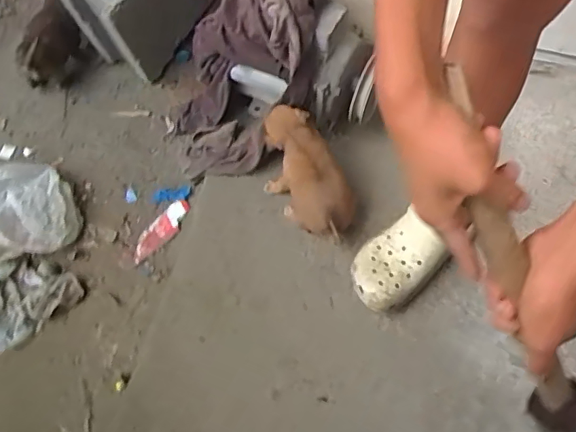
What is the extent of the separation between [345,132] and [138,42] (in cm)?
41.4

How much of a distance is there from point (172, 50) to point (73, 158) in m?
0.301

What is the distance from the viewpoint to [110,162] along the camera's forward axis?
0.955 metres

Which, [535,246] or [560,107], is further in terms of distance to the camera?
[560,107]

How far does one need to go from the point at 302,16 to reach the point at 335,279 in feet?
1.332

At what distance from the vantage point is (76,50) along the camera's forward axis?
998mm

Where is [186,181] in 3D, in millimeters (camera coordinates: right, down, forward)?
(-182, -62, 921)

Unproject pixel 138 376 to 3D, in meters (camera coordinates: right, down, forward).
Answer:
(-0.211, 0.227, 0.725)

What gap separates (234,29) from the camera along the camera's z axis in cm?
78.9

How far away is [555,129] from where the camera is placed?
967mm

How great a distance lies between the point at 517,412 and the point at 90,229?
2.415ft

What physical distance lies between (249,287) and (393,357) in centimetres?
24.4

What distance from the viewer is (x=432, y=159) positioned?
1.009ft

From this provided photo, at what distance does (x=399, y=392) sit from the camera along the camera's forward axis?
2.420 feet

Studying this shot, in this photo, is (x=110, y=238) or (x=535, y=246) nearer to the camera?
(x=535, y=246)

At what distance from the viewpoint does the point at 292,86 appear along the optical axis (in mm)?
794

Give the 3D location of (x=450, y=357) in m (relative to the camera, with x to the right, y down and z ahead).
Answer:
(0.243, 0.212, 0.759)

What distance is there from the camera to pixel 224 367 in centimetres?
74.1

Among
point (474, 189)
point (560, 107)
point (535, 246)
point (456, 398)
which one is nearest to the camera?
point (474, 189)

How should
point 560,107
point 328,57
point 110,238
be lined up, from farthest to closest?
point 560,107 > point 110,238 > point 328,57

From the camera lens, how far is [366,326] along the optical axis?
30.76 inches

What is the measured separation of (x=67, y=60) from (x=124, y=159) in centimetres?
22.3

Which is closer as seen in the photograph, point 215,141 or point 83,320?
point 83,320
